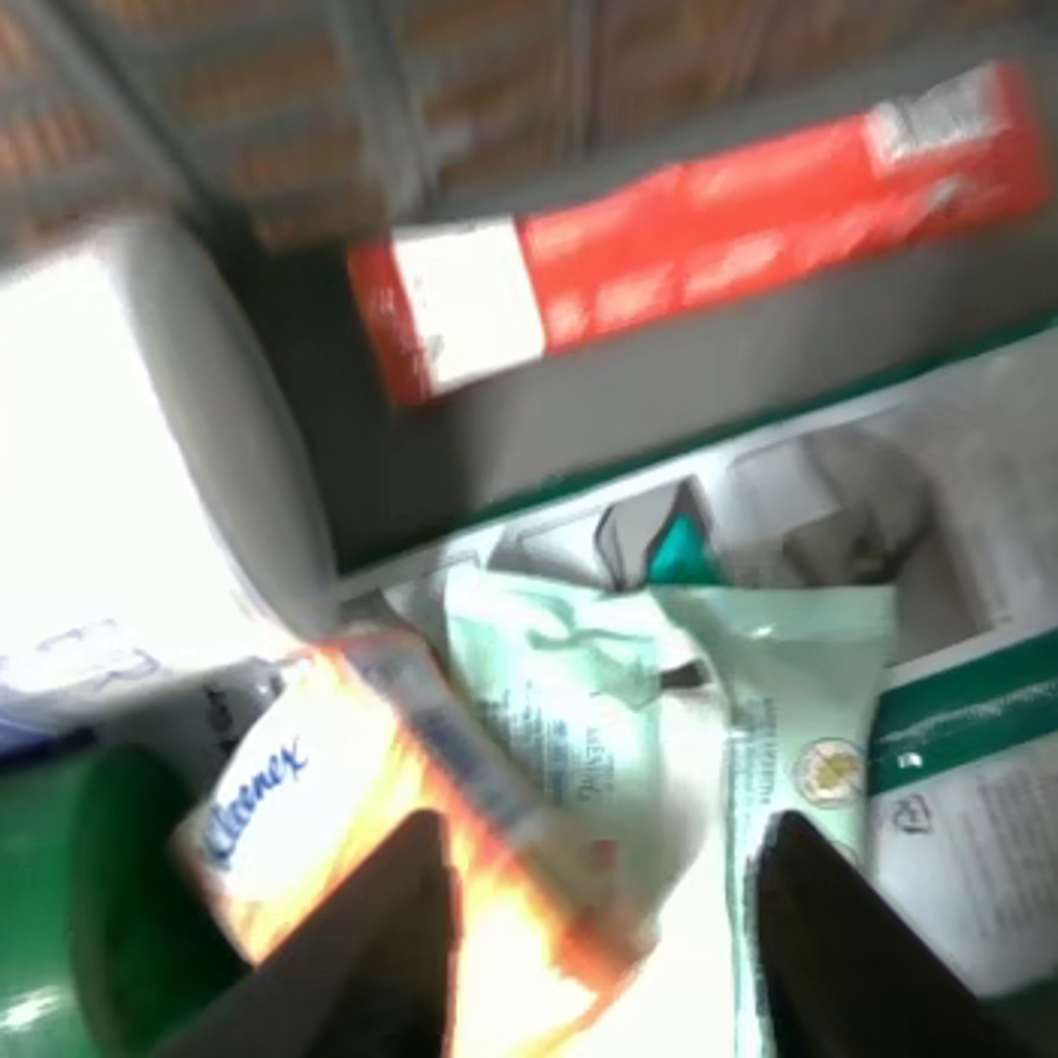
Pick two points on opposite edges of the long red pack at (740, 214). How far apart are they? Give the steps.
Physical size ≈ 15.7 cm
Opposite edges: (370, 329), (1037, 123)
Size in pixels = √((1037 - 370)² + (329 - 123)²) = 698 px
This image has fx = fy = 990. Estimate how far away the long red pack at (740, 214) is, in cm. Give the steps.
Distance from the camera = focal length × physical size / size in pixels = 990 × 15.7 / 698 = 22.3 cm
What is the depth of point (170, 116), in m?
0.146
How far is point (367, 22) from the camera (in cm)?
14.2
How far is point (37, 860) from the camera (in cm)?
14.7
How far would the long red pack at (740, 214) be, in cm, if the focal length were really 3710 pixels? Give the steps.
Distance from the camera = focal length × physical size / size in pixels = 3710 × 15.7 / 698 = 83.4 cm
